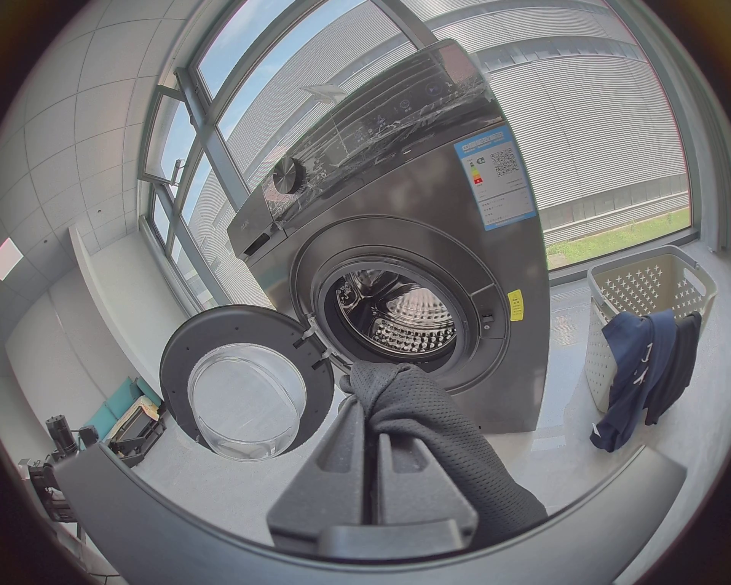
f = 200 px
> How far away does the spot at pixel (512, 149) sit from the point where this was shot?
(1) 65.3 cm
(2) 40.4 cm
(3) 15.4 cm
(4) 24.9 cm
3
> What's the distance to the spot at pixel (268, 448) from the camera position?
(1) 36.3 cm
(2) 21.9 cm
1
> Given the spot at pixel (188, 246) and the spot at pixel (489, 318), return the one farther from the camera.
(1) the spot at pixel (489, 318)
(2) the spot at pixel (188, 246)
2
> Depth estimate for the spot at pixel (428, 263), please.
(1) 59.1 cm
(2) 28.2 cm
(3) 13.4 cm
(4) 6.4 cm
2
